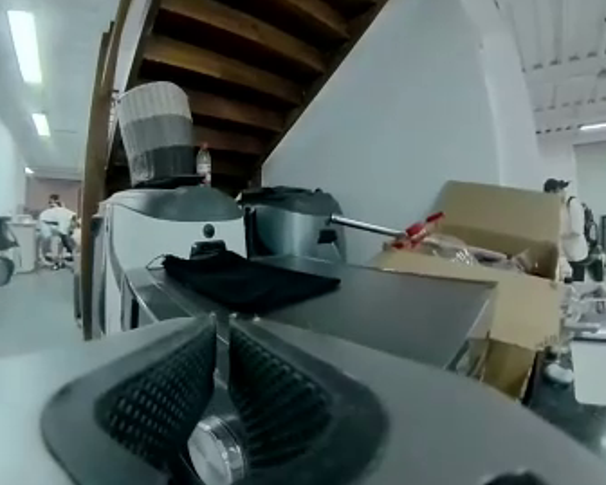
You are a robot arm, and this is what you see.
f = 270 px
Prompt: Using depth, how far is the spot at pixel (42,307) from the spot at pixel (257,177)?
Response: approx. 2.44 meters

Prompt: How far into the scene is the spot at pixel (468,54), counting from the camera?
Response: approx. 1.24 meters

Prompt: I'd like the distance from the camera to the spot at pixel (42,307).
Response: approx. 1.88 meters

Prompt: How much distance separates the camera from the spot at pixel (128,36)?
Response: approx. 1.00 meters

